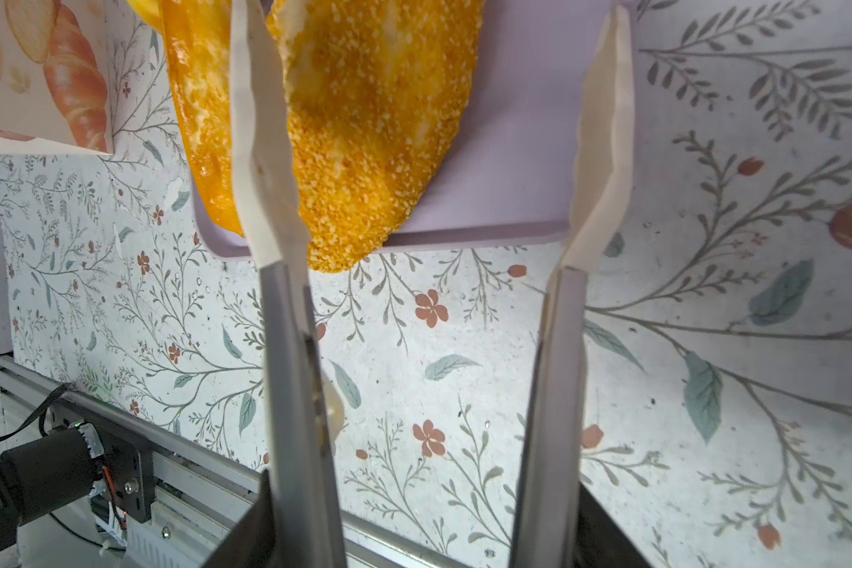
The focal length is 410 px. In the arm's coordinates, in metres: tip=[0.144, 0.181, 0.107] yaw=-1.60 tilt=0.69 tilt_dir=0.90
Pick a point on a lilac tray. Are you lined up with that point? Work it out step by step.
Lilac tray: at (498, 195)
Spot straight below the gripper: (545, 375)
Error right in the picture ≈ -0.021 m
Error up in the picture ≈ 0.072 m
Picture right, in the arm's axes = (cos(yaw), sin(yaw)) = (cos(-1.60), sin(-1.60)) = (-0.029, -1.000)
Picture up, in the arm's axes = (-sin(yaw), cos(yaw)) = (1.000, -0.029)
Move = error right × picture right + error up × picture up = -0.021 × (-0.029, -1.000) + 0.072 × (1.000, -0.029) = (0.073, 0.019) m
New position = tip + move = (0.144, 0.181) + (0.073, 0.019) = (0.217, 0.200) m
Length of the move = √(0.073² + 0.019²) = 0.075 m
Lined up (within 0.02 m)? 0.075 ≥ 0.02, so no
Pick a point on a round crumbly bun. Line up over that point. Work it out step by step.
Round crumbly bun: at (373, 23)
Spot straight below the gripper: (545, 375)
Error right in the picture ≈ -0.040 m
Error up in the picture ≈ 0.121 m
Picture right, in the arm's axes = (cos(yaw), sin(yaw)) = (cos(-1.60), sin(-1.60)) = (-0.029, -1.000)
Picture up, in the arm's axes = (-sin(yaw), cos(yaw)) = (1.000, -0.029)
Move = error right × picture right + error up × picture up = -0.040 × (-0.029, -1.000) + 0.121 × (1.000, -0.029) = (0.122, 0.036) m
New position = tip + move = (0.144, 0.181) + (0.122, 0.036) = (0.266, 0.217) m
Length of the move = √(0.122² + 0.036²) = 0.127 m
Already lined up (within 0.02 m)? 0.127 ≥ 0.02, so no
